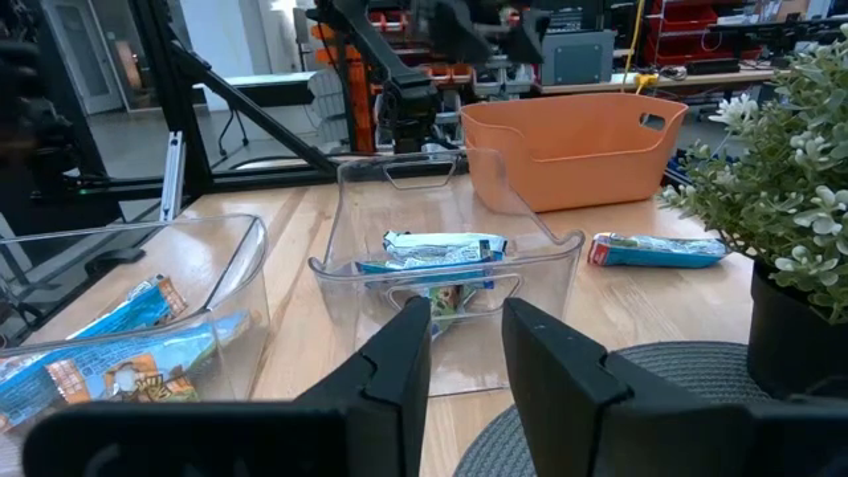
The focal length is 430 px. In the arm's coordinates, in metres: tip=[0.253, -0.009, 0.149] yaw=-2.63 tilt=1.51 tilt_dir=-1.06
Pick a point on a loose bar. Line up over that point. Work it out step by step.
Loose bar: at (660, 248)
Going straight down, the gripper lands: below the image
Gap right in the image: about 0.208 m
Gap up in the image: about 0.283 m
Image right, in the arm's axes = (cos(yaw), sin(yaw)) = (cos(-2.63), sin(-2.63)) = (-0.872, -0.490)
Image up, in the arm's axes = (-sin(yaw), cos(yaw)) = (0.490, -0.872)
Move = gap right * image right + gap up * image up = 0.208 * (-0.872, -0.490) + 0.283 * (0.490, -0.872) = (-0.043, -0.349) m
Goal = tip + move = (0.253, -0.009) + (-0.043, -0.349) = (0.210, -0.358) m
Length of the move = sqrt((-0.043)^2 + (-0.349)^2) = 0.352 m
Lined up to begin with (within 0.02 m)? 0.352 >= 0.02, so no
